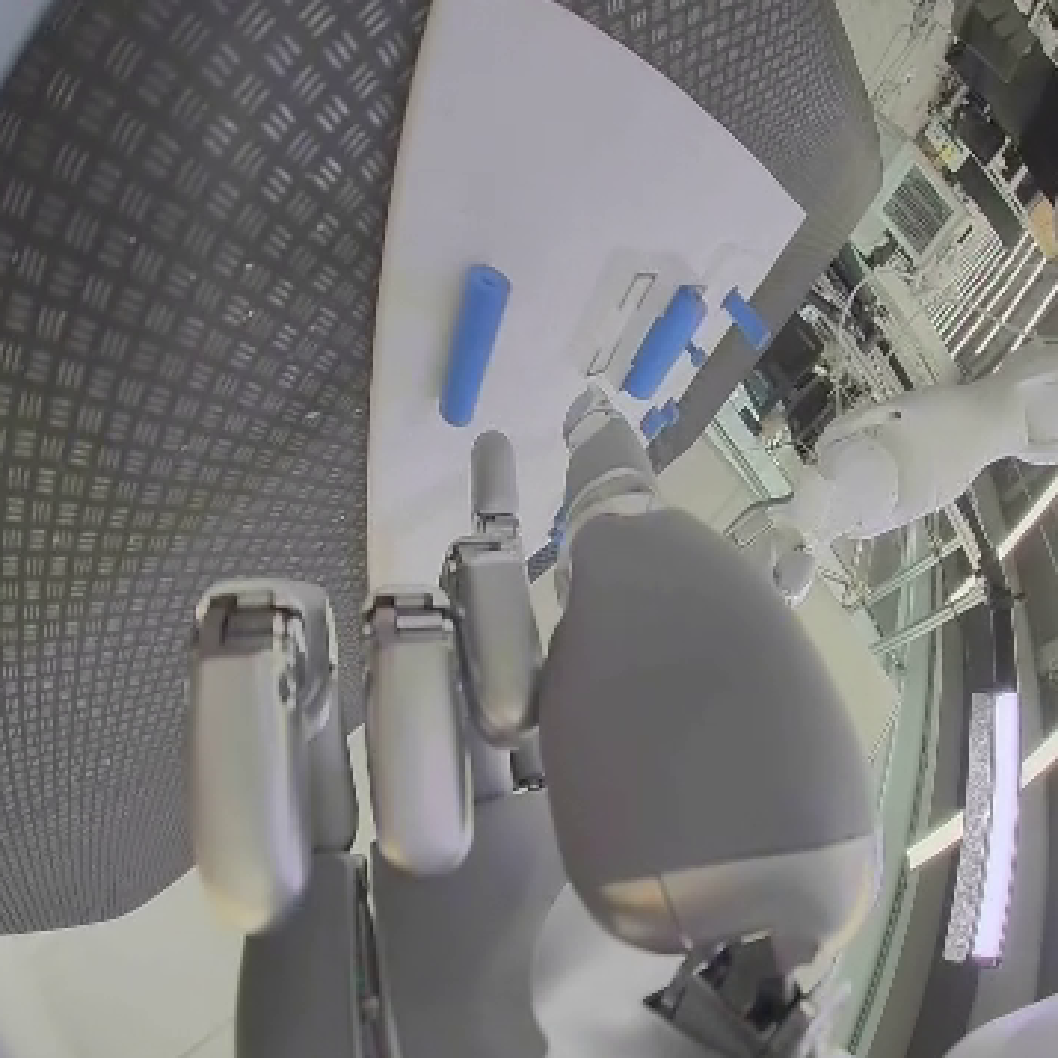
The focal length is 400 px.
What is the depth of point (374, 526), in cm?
18.8
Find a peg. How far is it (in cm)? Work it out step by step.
Location: (472, 339)
Opposite edges: (456, 426), (490, 266)
Span in pixels = sqrt((490 - 456)^2 + (426 - 266)^2) = 164 px
Real span: about 5.1 cm
Depth = focal length * real span / span in pixels = 400 * 5.1 / 164 = 12.4 cm
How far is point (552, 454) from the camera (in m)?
0.288
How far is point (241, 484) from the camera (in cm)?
10.7
